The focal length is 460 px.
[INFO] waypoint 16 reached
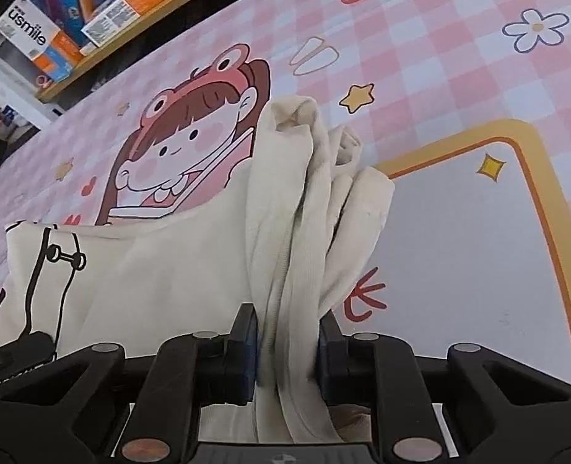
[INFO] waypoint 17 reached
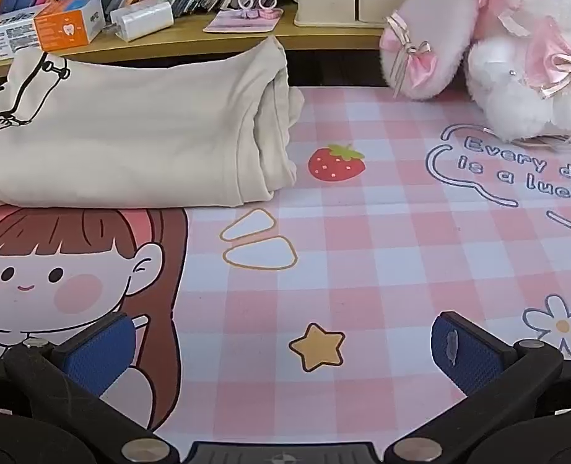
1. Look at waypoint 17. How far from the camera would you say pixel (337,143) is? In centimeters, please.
Depth: 31.9 centimeters.
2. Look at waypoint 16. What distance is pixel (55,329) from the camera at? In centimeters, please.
Close to 23.4 centimeters.
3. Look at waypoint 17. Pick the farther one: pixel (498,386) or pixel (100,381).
The farther one is pixel (100,381).
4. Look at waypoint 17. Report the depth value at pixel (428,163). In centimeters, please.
29.9 centimeters or so.
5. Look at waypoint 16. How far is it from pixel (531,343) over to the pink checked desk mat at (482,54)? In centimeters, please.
Approximately 17.3 centimeters.
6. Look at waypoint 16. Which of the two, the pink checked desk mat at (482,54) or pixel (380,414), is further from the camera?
That would be the pink checked desk mat at (482,54).
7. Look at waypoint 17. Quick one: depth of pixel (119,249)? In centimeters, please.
About 25.8 centimeters from the camera.
